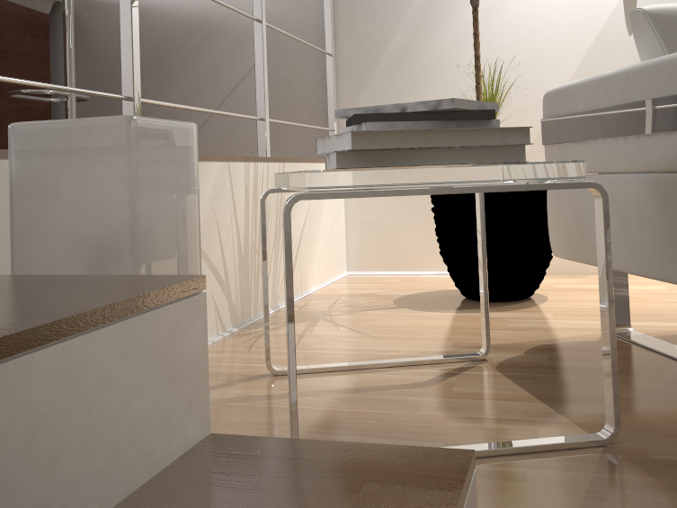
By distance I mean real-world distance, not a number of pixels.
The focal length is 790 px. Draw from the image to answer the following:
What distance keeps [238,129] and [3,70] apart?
37.7 inches

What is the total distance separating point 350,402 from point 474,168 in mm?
518

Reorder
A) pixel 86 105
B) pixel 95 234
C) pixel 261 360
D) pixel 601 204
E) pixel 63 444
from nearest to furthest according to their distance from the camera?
pixel 63 444, pixel 95 234, pixel 601 204, pixel 261 360, pixel 86 105

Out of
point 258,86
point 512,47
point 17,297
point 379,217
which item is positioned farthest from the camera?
point 379,217

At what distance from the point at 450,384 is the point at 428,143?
1.76ft

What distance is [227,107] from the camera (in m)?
3.20

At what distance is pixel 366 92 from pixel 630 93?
5.58 feet

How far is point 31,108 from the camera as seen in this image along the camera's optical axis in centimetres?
321

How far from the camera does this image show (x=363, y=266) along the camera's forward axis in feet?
10.2

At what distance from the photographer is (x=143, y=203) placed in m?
1.01

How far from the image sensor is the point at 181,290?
719mm

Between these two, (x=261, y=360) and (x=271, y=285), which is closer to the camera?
(x=261, y=360)

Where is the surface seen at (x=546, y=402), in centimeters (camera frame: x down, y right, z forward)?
(24, 35, 137)

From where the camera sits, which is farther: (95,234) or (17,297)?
(95,234)

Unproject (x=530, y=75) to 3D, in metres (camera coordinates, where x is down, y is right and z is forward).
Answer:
(-0.66, 0.71, 2.86)

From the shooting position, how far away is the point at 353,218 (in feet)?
10.2

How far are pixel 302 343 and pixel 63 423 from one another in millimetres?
1351

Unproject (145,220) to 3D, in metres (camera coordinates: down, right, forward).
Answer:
(-0.04, -0.25, 1.01)

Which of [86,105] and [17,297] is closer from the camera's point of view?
[17,297]

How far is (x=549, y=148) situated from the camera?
1.78 meters

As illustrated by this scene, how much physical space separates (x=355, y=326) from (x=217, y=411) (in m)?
0.74

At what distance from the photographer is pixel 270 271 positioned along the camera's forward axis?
2325 mm

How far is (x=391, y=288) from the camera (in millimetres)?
2722
